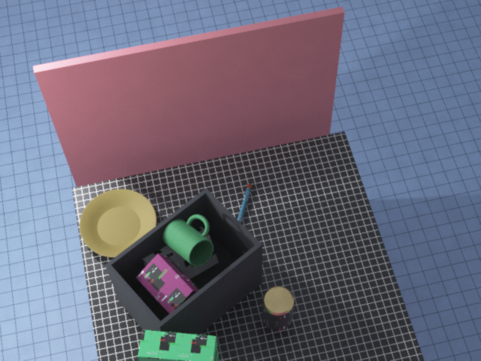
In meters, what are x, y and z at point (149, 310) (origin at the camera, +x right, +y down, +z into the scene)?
(-0.200, 0.288, 1.928)

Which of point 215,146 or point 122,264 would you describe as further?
point 215,146

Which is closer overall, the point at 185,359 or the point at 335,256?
the point at 185,359

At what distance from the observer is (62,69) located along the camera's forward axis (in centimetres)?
212.9

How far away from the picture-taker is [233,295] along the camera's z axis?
210.7cm

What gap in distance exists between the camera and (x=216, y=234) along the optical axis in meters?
2.220

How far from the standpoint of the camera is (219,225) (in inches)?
84.60

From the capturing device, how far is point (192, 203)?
6.762 feet

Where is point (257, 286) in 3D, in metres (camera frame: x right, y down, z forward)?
(0.042, 0.264, 2.183)

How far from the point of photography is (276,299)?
6.733 feet

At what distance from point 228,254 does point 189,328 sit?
0.854 ft

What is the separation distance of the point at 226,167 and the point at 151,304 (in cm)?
43.7

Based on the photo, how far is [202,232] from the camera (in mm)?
2097

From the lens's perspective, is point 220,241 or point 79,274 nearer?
point 220,241

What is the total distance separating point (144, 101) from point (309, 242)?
571mm

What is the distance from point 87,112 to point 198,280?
1.747 ft

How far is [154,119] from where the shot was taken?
239.4cm
